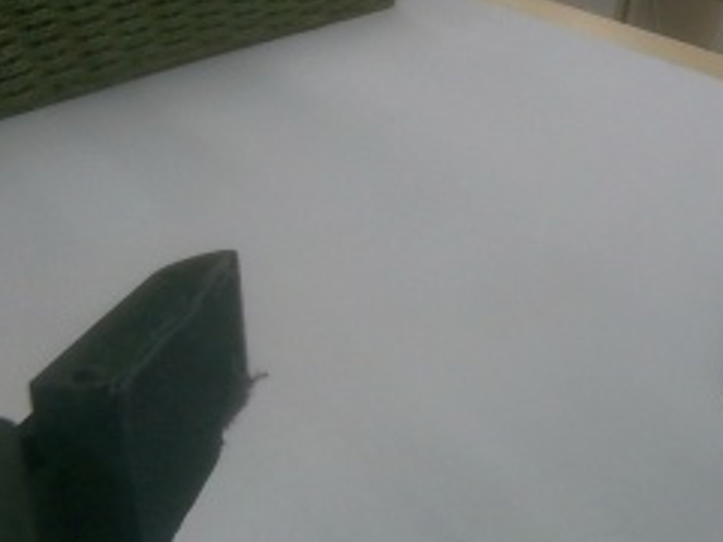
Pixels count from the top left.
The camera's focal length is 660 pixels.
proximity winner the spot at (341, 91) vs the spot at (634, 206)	the spot at (634, 206)
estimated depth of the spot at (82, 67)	0.41 m
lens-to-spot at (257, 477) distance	0.21 m
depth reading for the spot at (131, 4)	0.41 m
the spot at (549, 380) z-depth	0.23 m
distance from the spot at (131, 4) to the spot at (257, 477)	0.32 m
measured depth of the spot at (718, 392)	0.22 m
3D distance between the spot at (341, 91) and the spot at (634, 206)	0.20 m
